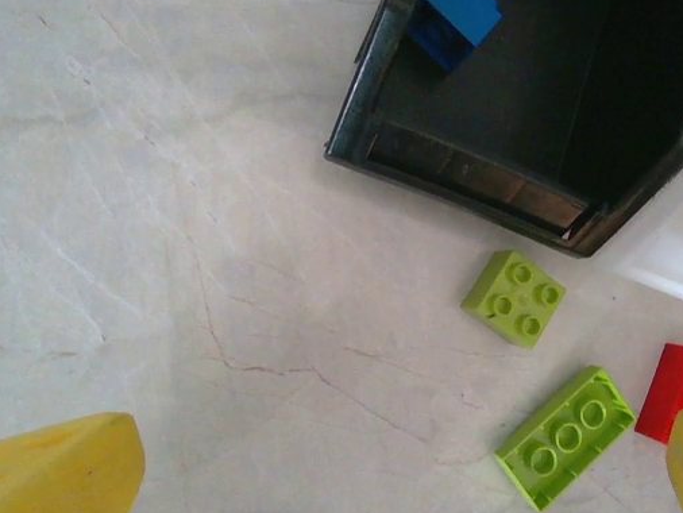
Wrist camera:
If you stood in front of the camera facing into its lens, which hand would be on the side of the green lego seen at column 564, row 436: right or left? Left.
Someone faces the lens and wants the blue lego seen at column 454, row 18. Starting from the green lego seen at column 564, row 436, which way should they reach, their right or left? Right.
